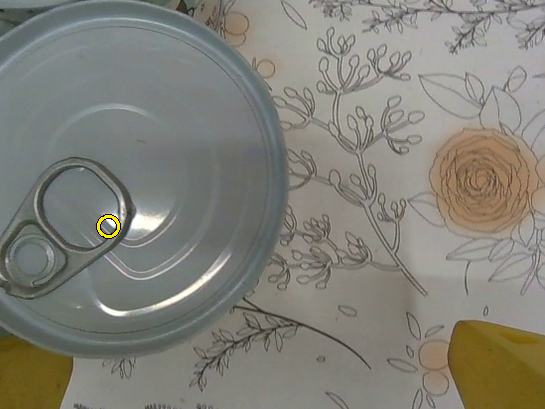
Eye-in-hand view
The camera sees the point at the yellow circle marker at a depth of 3.1 inches.
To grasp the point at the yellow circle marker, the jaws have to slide left.
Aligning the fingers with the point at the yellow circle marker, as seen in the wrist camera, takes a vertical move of 1.3 inches up.
